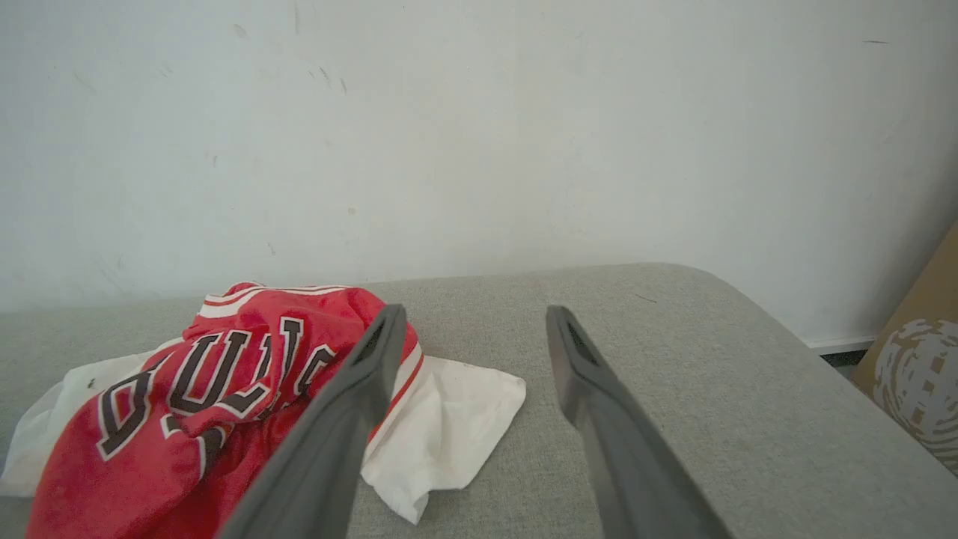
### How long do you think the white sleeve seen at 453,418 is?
0.11 metres

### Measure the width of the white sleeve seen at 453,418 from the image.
0.06 metres

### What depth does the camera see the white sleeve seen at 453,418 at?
0.24 metres

